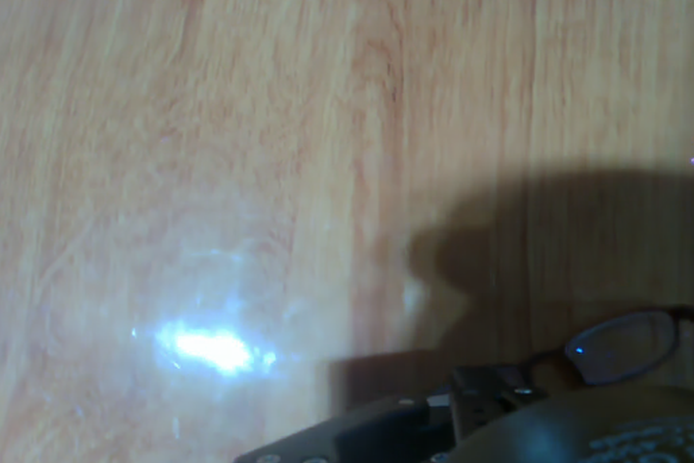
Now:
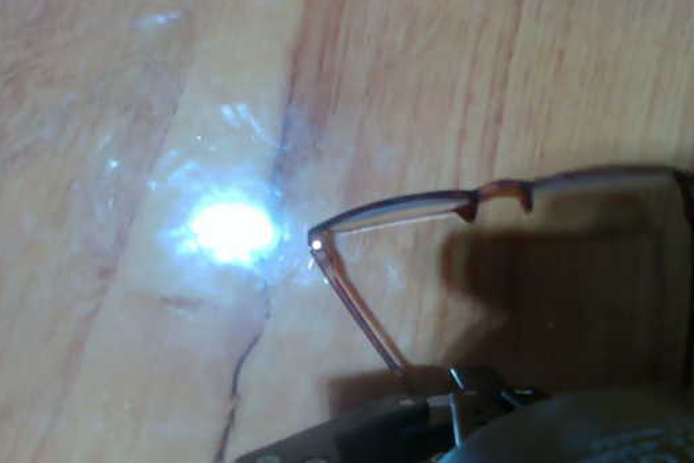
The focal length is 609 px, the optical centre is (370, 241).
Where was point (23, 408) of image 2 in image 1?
out of view
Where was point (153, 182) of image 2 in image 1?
out of view
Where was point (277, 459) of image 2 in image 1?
on the gripper
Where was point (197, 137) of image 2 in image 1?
hidden
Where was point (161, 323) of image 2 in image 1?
out of view
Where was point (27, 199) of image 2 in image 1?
out of view
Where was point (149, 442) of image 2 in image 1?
out of view
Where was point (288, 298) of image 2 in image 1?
out of view
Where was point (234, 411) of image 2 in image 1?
out of view
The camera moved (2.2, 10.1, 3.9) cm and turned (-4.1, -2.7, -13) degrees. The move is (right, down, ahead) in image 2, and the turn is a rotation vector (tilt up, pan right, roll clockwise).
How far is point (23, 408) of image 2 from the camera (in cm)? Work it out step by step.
In image 1: out of view, so can't triangulate
Depth ≈ 21.6 cm
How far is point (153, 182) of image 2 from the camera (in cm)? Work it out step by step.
In image 1: out of view, so can't triangulate
Depth ≈ 21.8 cm
